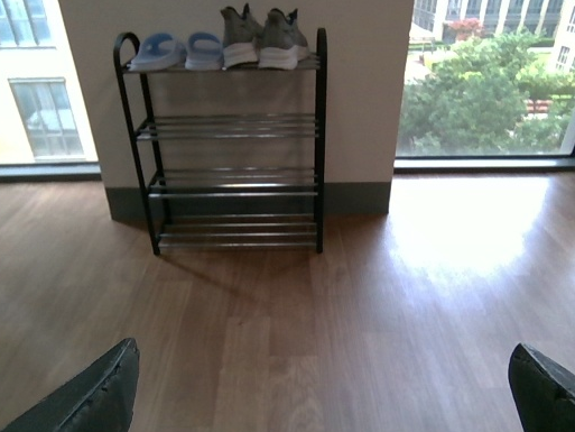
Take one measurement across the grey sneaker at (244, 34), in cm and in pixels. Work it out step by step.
Actual size ~ 8.8 cm
Edge pixels: (223, 36), (261, 34)
Apparent size = sqrt((261 - 223)**2 + (36 - 34)**2) = 38 px
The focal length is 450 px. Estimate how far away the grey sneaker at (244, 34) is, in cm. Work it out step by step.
Depth = focal length * actual size / apparent size = 450 * 8.8 / 38 = 104.2 cm
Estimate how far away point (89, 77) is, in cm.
118.7
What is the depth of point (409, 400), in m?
0.80
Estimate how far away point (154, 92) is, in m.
1.22
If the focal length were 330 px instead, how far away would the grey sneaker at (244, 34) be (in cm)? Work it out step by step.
Depth = focal length * actual size / apparent size = 330 * 8.8 / 38 = 76.4 cm
